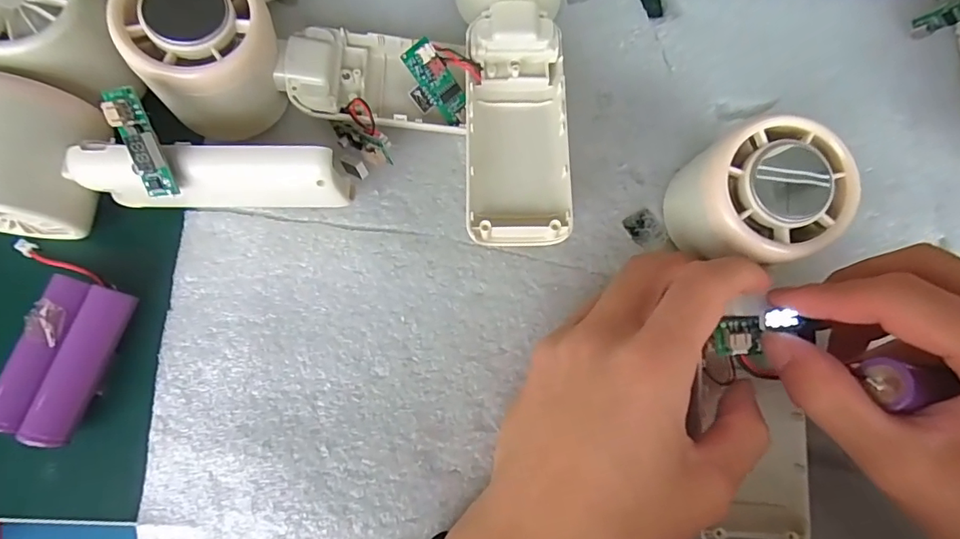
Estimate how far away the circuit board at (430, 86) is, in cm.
22.6
